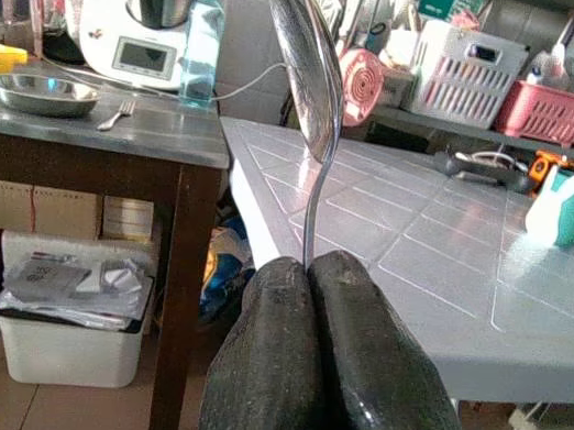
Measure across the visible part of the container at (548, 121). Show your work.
True size ≈ 12.0 cm
Endpoints: (544, 140), (557, 90)
Size in the image = √((557 − 544)² + (140 − 90)²) = 52 px
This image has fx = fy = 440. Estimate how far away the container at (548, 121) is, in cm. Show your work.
Distance = focal length × true size ÷ size in the image = 440 × 12.0 ÷ 52 = 101.5 cm
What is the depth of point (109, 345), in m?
1.05
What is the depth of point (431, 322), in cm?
34.3
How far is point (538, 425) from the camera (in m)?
1.26
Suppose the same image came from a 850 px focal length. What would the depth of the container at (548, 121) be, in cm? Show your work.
Distance = focal length × true size ÷ size in the image = 850 × 12.0 ÷ 52 = 196.2 cm
